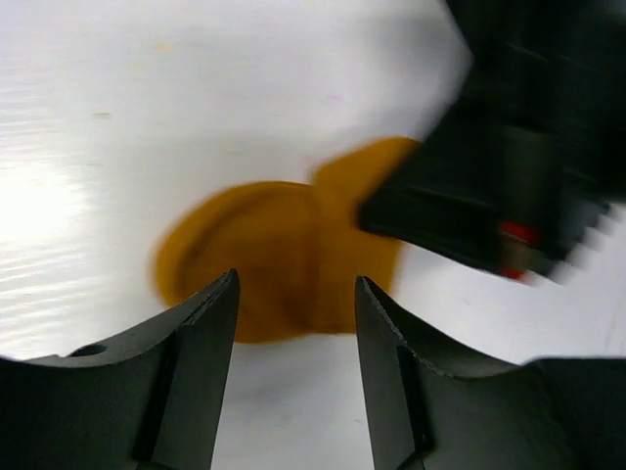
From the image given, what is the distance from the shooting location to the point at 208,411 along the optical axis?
10.8cm

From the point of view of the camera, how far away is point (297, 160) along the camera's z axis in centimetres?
21.1

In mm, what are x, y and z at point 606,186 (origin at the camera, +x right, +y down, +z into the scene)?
(92, -16, 117)

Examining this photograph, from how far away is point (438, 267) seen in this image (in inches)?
10.05

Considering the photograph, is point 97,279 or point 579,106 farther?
point 97,279

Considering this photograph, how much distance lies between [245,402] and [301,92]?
17.0cm

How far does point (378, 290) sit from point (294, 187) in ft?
0.308

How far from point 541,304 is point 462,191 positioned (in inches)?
8.09

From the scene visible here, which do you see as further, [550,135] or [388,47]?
[388,47]

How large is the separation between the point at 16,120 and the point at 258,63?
0.372 ft

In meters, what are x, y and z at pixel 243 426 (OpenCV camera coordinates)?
(-0.036, 0.098, 0.198)

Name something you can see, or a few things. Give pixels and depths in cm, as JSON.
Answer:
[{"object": "sock", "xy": [284, 259], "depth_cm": 20.4}]

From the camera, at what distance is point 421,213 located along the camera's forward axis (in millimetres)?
170

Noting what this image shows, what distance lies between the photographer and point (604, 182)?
11.7 cm

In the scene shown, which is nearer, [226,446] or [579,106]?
[579,106]

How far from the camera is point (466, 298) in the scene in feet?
0.871

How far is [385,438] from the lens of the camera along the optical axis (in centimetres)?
8.7

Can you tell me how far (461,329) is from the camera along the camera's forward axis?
264mm
